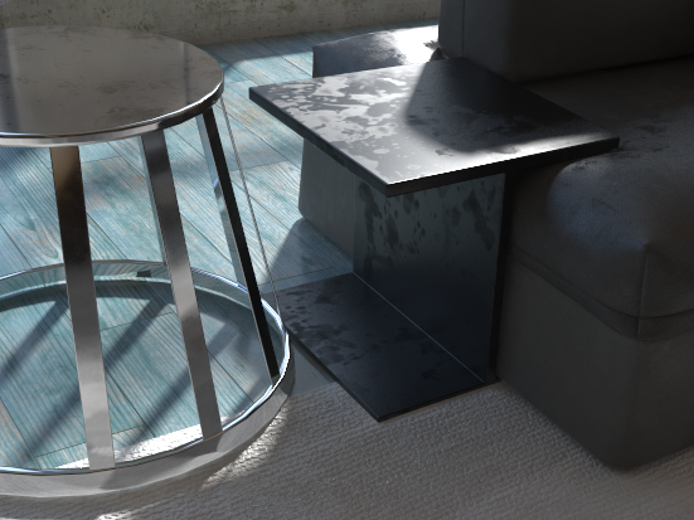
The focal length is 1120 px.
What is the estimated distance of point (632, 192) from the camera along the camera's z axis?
152 cm

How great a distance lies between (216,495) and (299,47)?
202 centimetres

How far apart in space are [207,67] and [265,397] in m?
0.48

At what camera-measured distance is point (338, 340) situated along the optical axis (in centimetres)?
185

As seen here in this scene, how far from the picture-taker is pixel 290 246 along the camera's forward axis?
219 cm

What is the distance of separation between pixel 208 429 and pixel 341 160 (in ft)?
1.37

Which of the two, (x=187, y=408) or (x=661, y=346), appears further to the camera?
(x=187, y=408)

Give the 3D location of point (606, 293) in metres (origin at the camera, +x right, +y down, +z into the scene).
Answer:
(0.35, 0.05, 1.48)

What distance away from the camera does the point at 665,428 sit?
154cm

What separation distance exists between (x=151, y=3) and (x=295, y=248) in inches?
50.4

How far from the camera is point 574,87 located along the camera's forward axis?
1.93 metres

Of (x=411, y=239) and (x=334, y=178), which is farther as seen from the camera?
(x=334, y=178)

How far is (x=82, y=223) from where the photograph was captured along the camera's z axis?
1420 millimetres

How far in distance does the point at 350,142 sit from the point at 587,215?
0.35 metres

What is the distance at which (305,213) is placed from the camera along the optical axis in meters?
2.24

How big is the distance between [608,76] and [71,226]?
1040mm

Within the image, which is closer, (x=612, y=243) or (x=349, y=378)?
(x=612, y=243)

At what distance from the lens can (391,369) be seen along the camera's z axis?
1.78m

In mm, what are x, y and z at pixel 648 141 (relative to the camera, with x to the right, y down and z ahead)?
(459, -182, 1683)

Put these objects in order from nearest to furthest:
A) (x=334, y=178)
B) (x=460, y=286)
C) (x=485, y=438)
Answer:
(x=485, y=438), (x=460, y=286), (x=334, y=178)

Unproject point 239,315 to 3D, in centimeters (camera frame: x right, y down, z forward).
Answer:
(-18, 10, 195)

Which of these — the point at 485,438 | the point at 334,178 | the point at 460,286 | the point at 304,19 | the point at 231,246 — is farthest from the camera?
the point at 304,19

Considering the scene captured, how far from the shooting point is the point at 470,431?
165 cm
